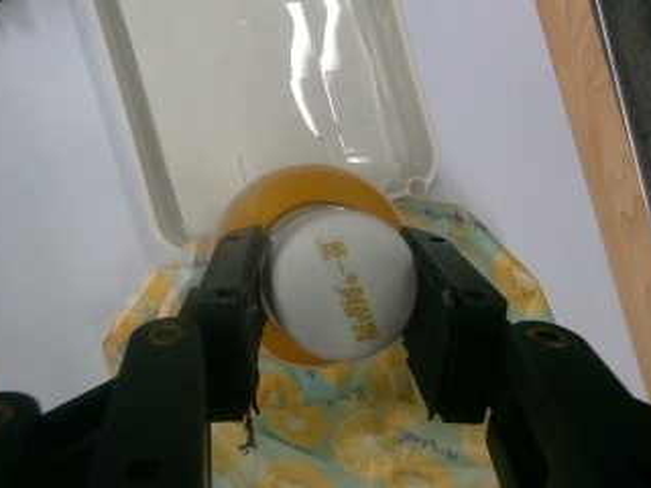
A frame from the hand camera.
depth to pixel (422, 64) (centimetres):
36.3
sensor-to-pixel (247, 245) distance (centimetres):
9.5
pixel (511, 145) or pixel (17, 399) farther away:
pixel (511, 145)
pixel (17, 348) z-depth (centimetres):
29.1
pixel (60, 362) distance from viewpoint (centimetres):
29.8
distance from camera to pixel (224, 438) (centimetres):
27.3
range pixel (17, 399) to pixel (511, 145) (centimetres):
39.6
straight-line distance pixel (224, 438) to pixel (247, 245) (centimetres):
22.0
